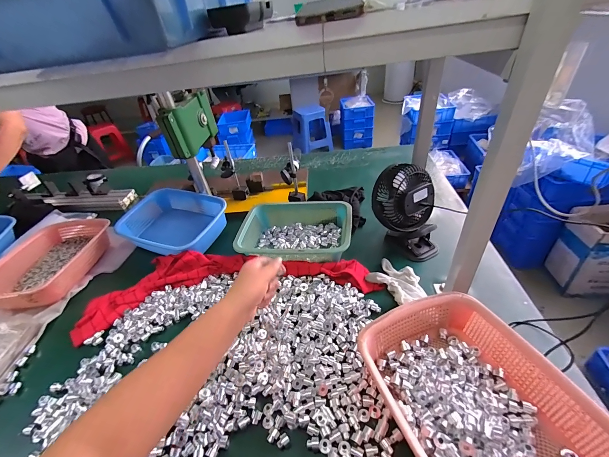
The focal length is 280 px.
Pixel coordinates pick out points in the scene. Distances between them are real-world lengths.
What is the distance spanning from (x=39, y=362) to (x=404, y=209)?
2.636 feet

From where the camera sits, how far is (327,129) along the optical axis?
108.87 inches

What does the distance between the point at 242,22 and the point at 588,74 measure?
1.589m

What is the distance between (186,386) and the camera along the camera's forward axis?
0.344 meters

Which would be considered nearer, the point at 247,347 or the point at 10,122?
the point at 247,347

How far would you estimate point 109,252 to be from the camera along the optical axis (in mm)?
801

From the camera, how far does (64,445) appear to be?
0.260 meters

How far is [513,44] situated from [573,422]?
45.2 centimetres

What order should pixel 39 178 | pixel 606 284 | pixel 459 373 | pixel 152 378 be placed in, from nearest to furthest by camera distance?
1. pixel 152 378
2. pixel 459 373
3. pixel 39 178
4. pixel 606 284

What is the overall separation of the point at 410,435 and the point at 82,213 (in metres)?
1.097

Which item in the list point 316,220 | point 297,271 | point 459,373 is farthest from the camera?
point 316,220

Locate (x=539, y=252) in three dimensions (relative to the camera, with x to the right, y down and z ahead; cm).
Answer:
(114.1, 11.9, 139.8)

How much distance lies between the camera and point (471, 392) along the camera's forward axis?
1.327 feet

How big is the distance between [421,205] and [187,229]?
0.723 m

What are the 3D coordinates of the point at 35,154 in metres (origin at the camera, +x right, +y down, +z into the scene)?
(-1.170, -0.322, 1.211)

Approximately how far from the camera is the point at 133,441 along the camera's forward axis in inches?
11.67

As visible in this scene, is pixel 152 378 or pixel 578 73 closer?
pixel 152 378

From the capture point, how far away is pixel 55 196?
101.1cm

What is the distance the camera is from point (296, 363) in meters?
0.477

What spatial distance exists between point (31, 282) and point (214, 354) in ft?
2.135

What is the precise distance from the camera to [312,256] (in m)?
0.659

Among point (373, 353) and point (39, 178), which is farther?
point (39, 178)

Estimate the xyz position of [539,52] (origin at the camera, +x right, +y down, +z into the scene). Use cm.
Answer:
(23.8, -17.8, 29.4)
